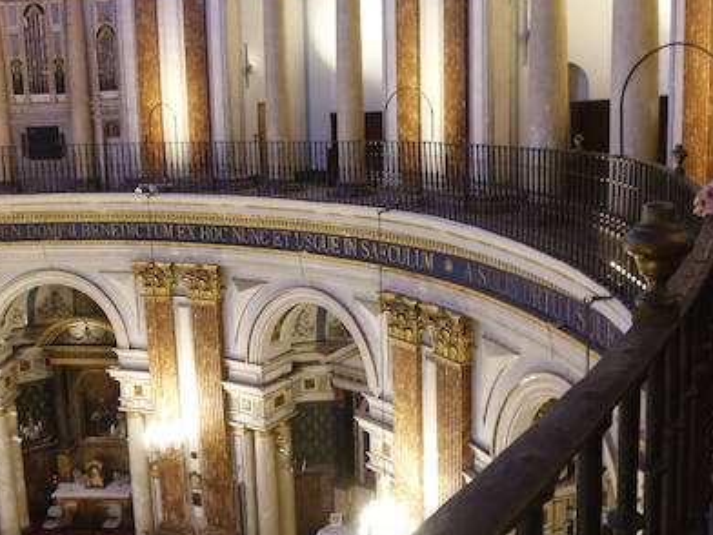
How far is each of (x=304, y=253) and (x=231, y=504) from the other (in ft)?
17.7

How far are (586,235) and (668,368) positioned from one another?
665cm

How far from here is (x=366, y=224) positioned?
469 inches

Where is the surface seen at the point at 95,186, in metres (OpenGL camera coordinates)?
(-5.31, 1.68, -17.57)

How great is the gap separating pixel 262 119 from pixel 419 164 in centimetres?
611

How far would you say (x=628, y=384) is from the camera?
1.45 m

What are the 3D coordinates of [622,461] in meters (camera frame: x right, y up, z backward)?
(0.52, -0.37, -1.62)

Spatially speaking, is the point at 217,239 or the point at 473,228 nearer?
the point at 473,228

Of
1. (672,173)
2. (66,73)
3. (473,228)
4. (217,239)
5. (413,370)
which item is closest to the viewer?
(672,173)

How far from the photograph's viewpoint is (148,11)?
1708cm

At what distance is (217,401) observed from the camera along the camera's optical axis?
1577cm

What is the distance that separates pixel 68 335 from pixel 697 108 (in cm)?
1572

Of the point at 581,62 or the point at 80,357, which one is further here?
the point at 80,357

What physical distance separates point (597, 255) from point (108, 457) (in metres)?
15.4

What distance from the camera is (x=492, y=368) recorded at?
33.2ft

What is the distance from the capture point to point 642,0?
323 inches

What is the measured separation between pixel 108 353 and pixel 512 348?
1207 cm

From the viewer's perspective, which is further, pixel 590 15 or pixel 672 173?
pixel 590 15

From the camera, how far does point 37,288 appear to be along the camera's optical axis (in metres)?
18.9

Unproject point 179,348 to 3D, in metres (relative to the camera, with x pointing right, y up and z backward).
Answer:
(-3.29, -1.49, -16.11)

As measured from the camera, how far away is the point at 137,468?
16.7m

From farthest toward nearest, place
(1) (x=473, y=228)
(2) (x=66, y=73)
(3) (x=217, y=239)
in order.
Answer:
(2) (x=66, y=73) → (3) (x=217, y=239) → (1) (x=473, y=228)

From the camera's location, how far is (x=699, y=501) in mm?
2421
